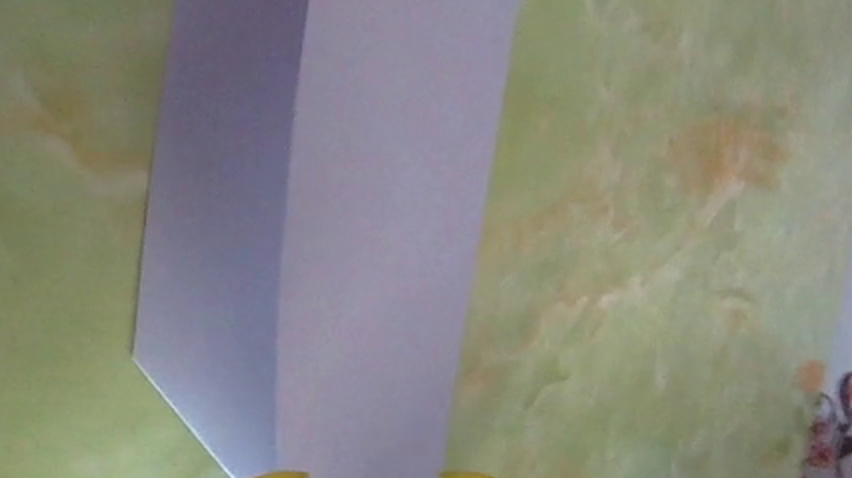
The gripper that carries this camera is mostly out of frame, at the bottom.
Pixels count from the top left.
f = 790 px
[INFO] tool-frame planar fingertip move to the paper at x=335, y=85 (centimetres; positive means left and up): 1, 2
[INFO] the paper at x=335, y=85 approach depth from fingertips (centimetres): 8
